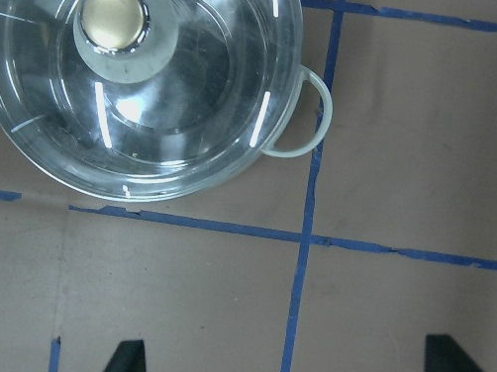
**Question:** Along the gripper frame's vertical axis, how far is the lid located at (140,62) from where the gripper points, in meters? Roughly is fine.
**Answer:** up by 0.12

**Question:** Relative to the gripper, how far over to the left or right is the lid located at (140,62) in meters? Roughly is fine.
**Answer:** left by 0.08

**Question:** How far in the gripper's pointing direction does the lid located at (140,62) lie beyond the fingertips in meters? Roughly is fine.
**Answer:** 0.15

